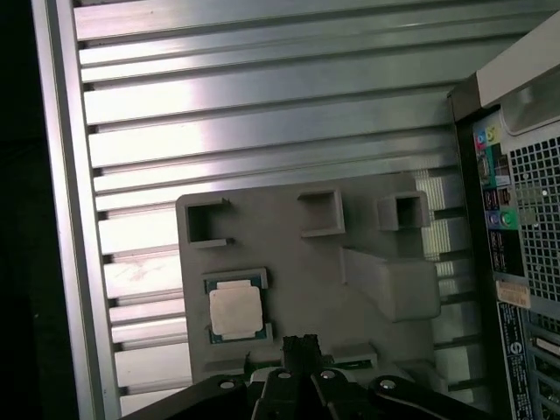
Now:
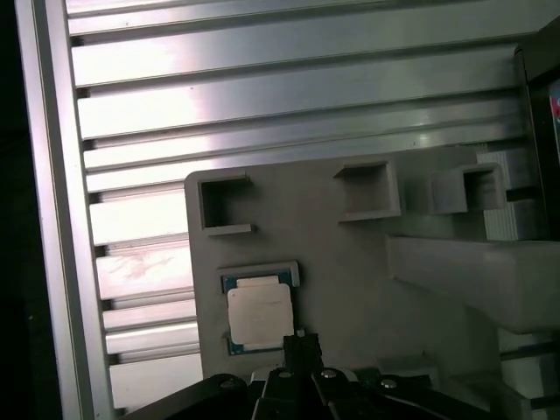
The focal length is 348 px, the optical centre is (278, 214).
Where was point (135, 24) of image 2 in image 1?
[135, 73]
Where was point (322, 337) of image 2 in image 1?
[287, 329]
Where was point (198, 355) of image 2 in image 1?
[186, 344]
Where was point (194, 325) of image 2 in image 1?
[183, 319]
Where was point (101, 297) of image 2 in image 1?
[108, 296]
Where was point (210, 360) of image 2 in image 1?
[195, 349]
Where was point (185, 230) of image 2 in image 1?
[176, 242]
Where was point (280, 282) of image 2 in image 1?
[252, 285]
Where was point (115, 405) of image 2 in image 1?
[119, 384]
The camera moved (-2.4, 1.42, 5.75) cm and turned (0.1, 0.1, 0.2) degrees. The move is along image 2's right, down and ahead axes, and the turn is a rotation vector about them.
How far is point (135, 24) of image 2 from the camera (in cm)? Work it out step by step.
Match in image 1: (135, 73)
Lens distortion: small
With the camera's turn undone = (135, 73) rotated by (-0.1, -0.1, -0.2) degrees = (134, 74)
Shift in y = 74 - 24 = 50 px
Pixels from centre = 74 - 214 = -140 px
Depth = (focal length * move down - pixels from centre * move ahead) / shift = (348 * 1.42 - (-140) * 5.75) / 50 = (494.16 - (-805)) / 50 = 1299.16 / 50 = 26.0 cm
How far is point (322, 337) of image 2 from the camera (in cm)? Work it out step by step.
Match in image 1: (287, 329)
Lens distortion: small
With the camera's turn undone = (287, 329) rotated by (-0.1, -0.1, -0.2) degrees = (287, 330)
Shift in x = 287 - 322 = -35 px
Pixels from centre = 287 - 278 = 9 px
Depth = (focal length * move right - pixels from centre * move ahead) / shift = (348 * (-2.4) - 9 * 5.75) / (-35) = (-835.2 - 51.75) / (-35) = -886.95 / (-35) = 25.3 cm
